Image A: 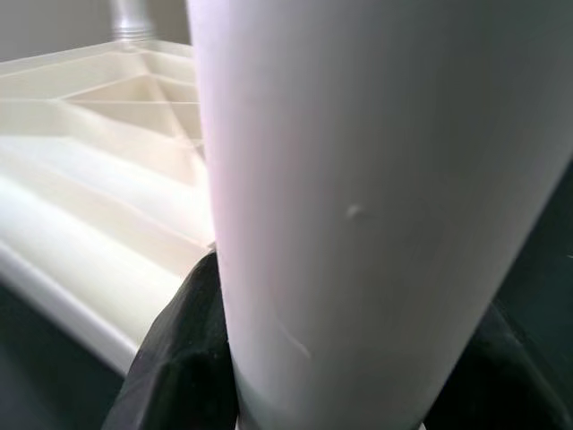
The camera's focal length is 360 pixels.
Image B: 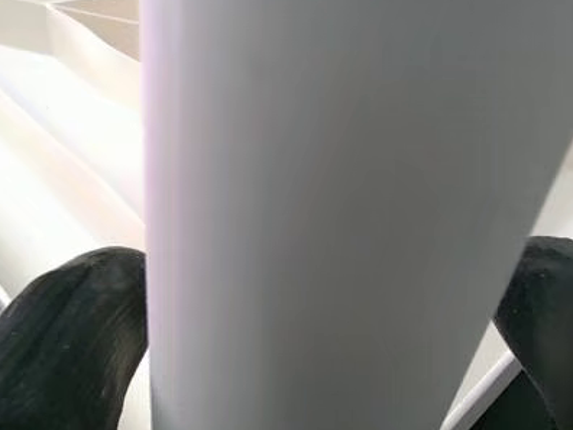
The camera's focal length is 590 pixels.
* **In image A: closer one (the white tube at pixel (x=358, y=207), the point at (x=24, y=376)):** the white tube at pixel (x=358, y=207)
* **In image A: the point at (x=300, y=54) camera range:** 44 mm
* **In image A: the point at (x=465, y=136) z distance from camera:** 45 mm
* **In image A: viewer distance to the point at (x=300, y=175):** 50 mm
